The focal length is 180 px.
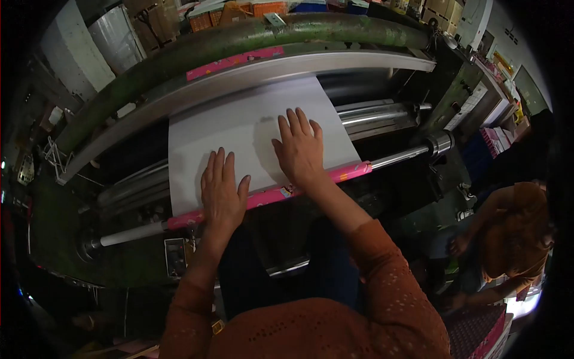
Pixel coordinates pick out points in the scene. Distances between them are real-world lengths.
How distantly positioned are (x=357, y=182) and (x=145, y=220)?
1033mm

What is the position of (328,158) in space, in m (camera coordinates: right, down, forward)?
(0.110, -0.057, 0.414)

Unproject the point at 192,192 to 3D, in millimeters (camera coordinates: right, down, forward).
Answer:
(-208, 22, 394)

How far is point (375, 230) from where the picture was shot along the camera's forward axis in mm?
295

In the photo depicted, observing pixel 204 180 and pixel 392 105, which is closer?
pixel 204 180

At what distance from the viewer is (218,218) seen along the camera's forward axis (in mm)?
310

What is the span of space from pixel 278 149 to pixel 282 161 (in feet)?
0.084

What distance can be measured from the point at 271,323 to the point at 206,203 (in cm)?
23.8

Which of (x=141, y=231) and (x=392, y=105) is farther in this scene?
(x=392, y=105)

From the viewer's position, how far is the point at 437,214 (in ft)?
3.461

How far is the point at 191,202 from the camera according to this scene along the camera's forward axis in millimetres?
385

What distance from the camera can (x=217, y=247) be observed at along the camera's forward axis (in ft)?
0.982

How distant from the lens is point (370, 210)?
2.780 ft

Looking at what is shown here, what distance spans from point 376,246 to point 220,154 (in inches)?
13.22

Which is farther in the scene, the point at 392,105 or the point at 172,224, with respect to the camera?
the point at 392,105

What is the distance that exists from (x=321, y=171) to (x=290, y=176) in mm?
59

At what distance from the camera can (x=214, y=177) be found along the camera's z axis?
1.061ft

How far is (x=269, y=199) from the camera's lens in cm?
36.1

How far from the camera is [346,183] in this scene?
2.666ft

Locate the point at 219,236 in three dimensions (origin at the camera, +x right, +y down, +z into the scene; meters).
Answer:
(-0.111, 0.096, 0.304)

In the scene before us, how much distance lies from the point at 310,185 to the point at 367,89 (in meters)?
0.456
